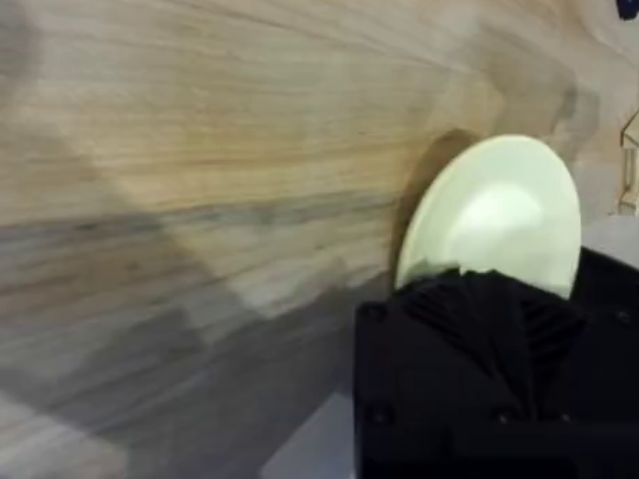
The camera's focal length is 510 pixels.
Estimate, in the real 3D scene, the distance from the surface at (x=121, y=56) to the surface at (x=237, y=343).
74 mm
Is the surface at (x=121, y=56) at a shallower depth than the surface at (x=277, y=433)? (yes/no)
yes
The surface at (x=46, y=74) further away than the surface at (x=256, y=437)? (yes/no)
no
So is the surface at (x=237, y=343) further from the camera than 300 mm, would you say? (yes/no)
no
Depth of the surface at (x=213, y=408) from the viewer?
132 mm
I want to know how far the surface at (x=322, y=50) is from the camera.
149 mm
